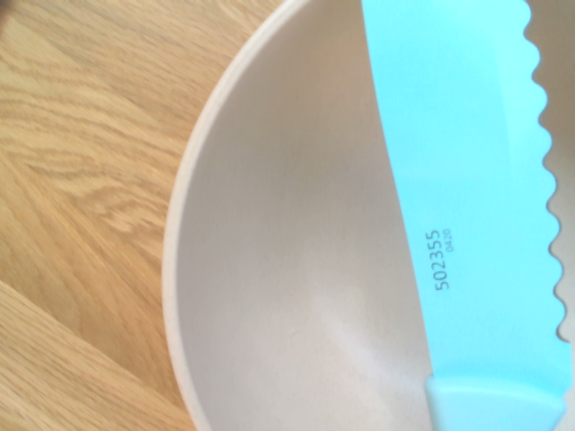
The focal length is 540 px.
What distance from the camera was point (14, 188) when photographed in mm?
236

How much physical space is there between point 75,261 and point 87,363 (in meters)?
0.045

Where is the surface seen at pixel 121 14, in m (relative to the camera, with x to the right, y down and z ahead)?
(-0.068, -0.080, 0.225)

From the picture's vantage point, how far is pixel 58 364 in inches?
9.56

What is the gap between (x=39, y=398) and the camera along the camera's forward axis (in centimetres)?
24.5

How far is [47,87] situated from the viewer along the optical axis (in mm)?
230

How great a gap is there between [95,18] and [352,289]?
0.500 ft

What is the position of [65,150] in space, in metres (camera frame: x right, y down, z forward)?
(-0.094, -0.025, 0.232)

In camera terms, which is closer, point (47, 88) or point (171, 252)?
point (171, 252)

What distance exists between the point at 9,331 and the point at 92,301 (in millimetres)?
41

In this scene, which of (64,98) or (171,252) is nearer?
(171,252)

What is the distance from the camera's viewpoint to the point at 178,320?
5.72 inches

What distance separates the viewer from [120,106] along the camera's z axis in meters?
0.227

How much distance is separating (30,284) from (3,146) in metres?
0.061

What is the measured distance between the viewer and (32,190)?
23.5 centimetres

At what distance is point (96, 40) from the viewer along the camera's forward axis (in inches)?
8.89

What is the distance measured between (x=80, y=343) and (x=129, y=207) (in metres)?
0.065

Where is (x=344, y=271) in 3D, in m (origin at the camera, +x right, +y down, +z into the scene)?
(0.022, 0.024, 0.214)

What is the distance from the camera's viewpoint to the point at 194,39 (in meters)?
0.222

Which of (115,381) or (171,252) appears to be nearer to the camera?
(171,252)
